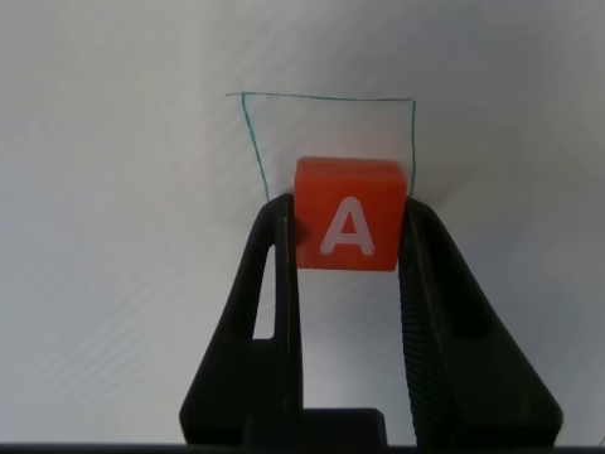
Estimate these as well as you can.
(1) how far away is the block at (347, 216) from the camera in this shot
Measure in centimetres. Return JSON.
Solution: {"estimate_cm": 11}
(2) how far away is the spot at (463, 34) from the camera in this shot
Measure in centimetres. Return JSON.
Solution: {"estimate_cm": 10}
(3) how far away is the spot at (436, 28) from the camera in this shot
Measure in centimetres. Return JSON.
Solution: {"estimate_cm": 10}
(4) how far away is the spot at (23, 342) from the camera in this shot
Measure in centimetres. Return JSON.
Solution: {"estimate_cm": 16}
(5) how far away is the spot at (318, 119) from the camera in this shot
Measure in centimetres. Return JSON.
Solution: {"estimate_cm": 12}
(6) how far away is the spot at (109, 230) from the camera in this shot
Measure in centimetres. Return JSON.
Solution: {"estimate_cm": 14}
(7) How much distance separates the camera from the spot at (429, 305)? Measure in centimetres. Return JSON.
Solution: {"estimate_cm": 8}
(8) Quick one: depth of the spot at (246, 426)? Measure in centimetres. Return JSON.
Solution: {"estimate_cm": 6}
